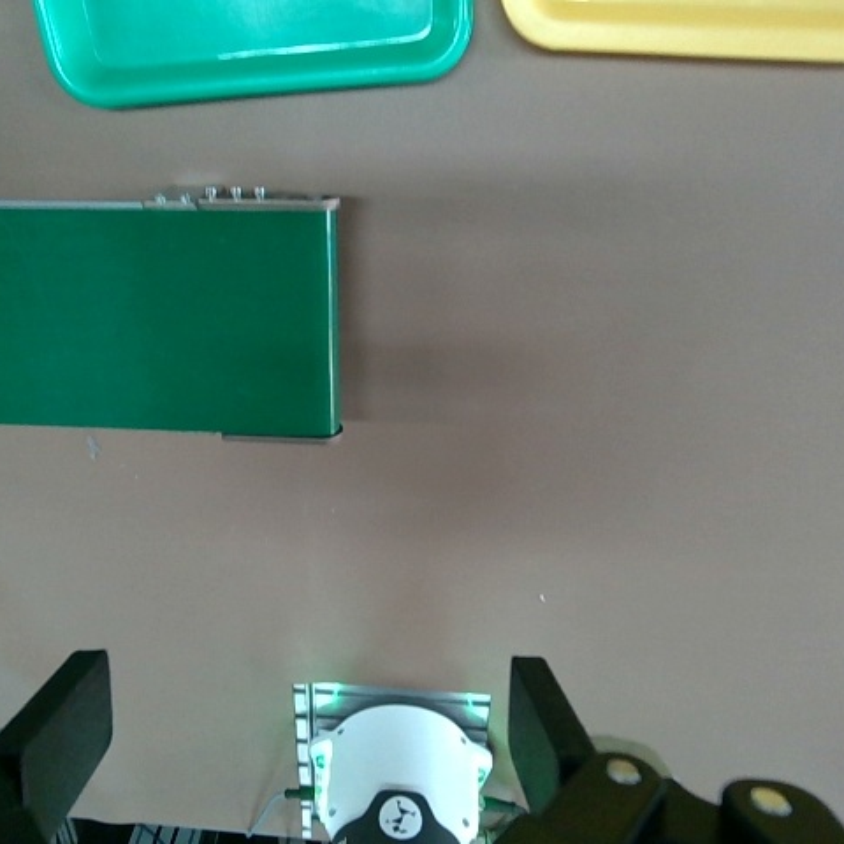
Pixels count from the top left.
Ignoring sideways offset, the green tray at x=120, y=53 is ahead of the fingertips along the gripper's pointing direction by 29.0 cm.
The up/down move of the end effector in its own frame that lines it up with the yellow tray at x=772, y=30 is 25.2 cm up.
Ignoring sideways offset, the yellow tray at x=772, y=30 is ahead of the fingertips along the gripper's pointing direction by 23.7 cm.
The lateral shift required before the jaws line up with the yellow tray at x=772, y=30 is 24.1 cm right.
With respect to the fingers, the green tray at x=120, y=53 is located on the left.
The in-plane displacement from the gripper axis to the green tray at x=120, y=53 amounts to 13.7 cm left and 26.0 cm up.
